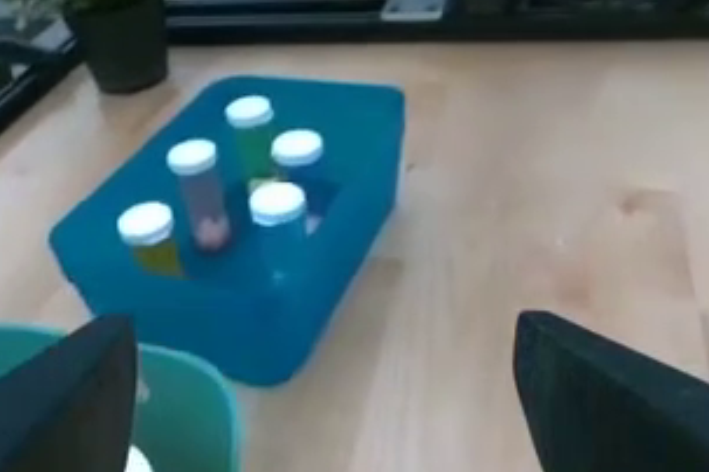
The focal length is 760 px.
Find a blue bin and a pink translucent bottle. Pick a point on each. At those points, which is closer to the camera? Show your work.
Blue bin: pixel (221, 314), depth ~ 31.9 cm
Pink translucent bottle: pixel (195, 153), depth ~ 40.9 cm
Depths: 31.9 < 40.9
Closer to the camera: blue bin
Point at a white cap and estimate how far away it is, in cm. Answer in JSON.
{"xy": [279, 199], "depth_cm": 36.0}
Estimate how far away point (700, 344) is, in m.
0.330
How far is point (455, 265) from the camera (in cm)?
39.8
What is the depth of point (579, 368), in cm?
8.8
